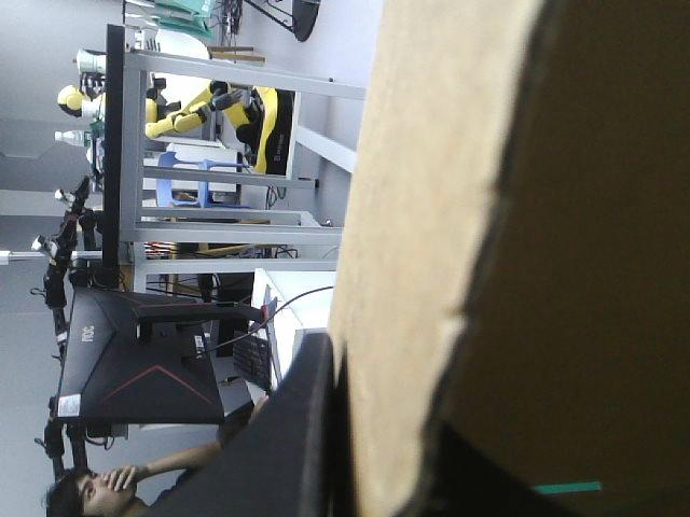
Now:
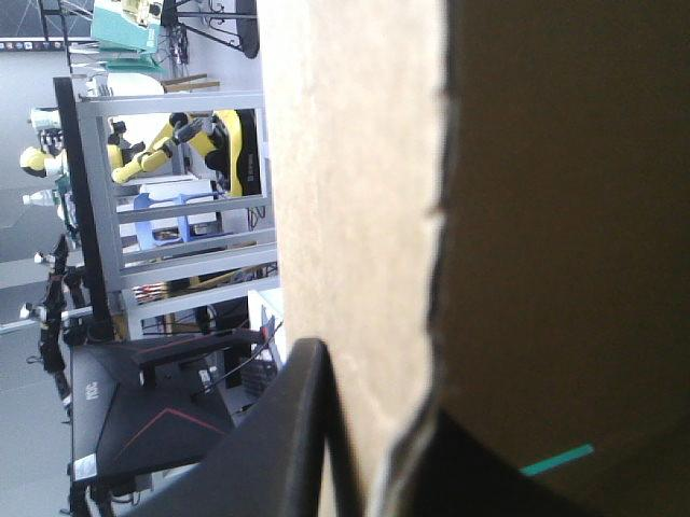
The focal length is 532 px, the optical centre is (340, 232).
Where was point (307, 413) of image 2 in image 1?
on the gripper
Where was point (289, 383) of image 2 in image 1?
on the gripper
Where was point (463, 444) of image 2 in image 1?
on the gripper
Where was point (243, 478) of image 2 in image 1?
on the gripper
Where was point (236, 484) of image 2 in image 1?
on the gripper
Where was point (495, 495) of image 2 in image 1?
on the gripper
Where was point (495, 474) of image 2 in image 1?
on the gripper
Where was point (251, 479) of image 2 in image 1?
on the gripper
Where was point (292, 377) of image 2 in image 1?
on the gripper
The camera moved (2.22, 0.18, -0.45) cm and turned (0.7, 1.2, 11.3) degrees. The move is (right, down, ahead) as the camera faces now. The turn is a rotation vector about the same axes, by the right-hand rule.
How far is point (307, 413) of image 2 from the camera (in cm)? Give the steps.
In image 1: it moves with the camera, so can't triangulate
Depth by eye ≈ 8.3 cm
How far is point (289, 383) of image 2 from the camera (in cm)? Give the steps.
In image 1: it moves with the camera, so can't triangulate
Depth by eye ≈ 9.2 cm
